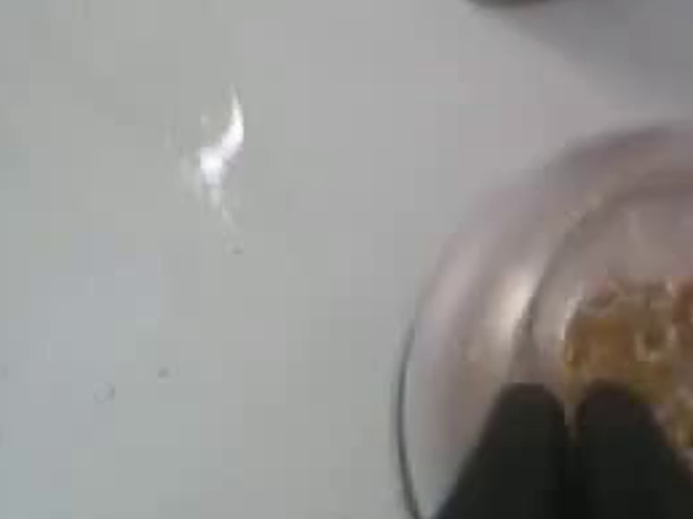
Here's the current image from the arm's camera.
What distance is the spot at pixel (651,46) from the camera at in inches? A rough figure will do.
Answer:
about 14 inches
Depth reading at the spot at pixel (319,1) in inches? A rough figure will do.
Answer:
about 15 inches
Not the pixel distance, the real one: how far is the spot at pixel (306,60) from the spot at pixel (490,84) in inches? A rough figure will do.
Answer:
about 2 inches
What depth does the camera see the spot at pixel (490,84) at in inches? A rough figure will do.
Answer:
about 14 inches
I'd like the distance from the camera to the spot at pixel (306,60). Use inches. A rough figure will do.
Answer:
about 15 inches
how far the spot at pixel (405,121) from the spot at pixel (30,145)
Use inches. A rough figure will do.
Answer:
about 4 inches
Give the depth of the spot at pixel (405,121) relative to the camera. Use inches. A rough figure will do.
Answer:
about 14 inches
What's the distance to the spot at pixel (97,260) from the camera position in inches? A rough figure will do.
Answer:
about 15 inches
